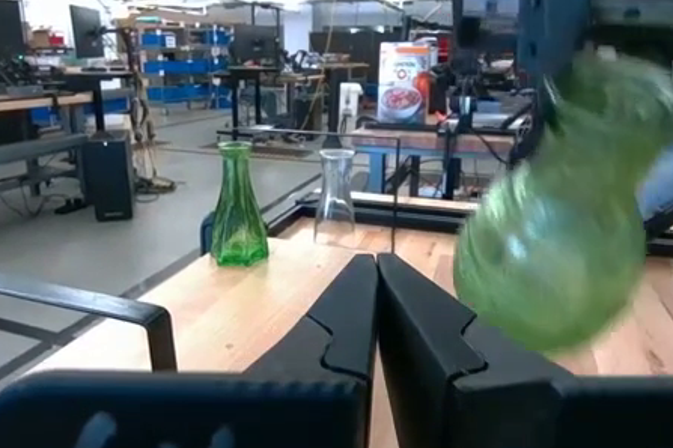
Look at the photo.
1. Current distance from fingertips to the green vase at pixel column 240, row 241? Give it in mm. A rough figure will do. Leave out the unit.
433
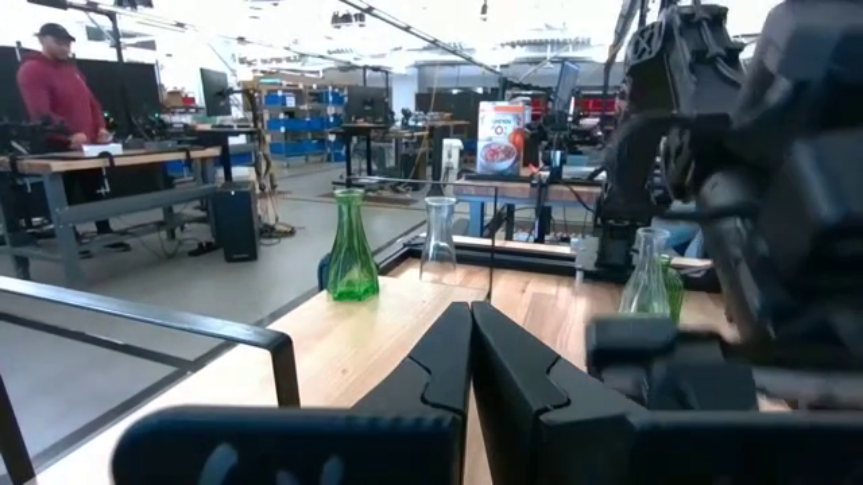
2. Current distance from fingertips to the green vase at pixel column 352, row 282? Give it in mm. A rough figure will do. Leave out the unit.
432
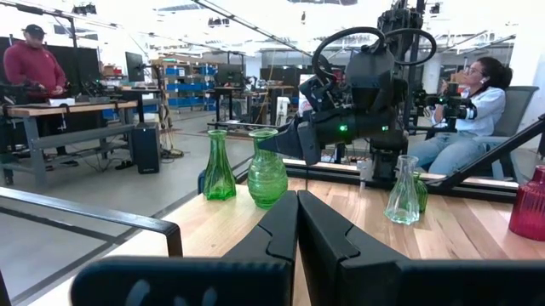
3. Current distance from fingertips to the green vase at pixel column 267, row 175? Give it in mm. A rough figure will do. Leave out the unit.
364
